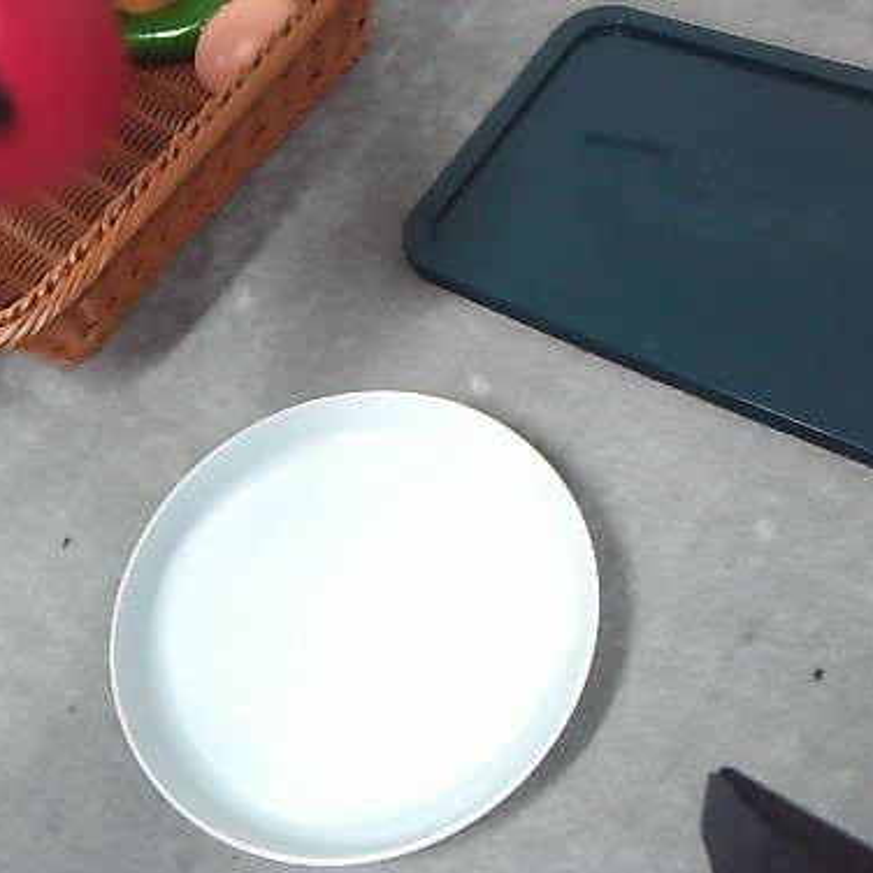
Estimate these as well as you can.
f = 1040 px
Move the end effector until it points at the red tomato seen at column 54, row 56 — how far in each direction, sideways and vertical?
left: 6.9 cm, then up: 9.2 cm

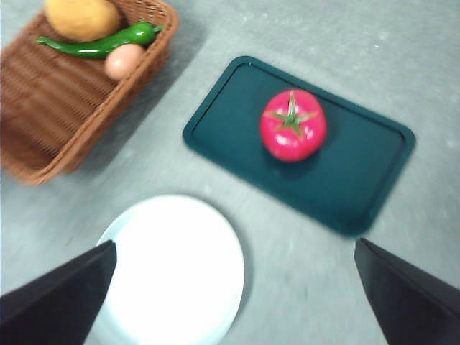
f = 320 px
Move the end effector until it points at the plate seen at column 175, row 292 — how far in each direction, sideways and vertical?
left: 7.2 cm, then down: 19.8 cm

